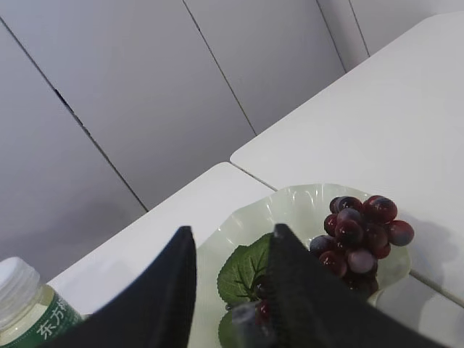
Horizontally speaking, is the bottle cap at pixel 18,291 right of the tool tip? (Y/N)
N
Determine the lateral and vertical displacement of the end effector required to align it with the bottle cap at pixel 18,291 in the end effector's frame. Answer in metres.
left: 0.117 metres, down: 0.076 metres
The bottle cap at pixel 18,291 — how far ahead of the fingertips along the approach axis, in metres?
roughly 0.056 metres
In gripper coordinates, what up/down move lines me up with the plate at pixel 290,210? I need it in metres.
down: 0.150 metres
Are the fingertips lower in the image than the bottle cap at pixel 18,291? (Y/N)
N
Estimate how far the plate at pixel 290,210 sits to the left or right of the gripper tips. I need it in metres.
right: 0.074 metres
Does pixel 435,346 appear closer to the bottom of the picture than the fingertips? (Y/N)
Y
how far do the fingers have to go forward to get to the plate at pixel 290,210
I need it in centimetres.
roughly 24.8 centimetres
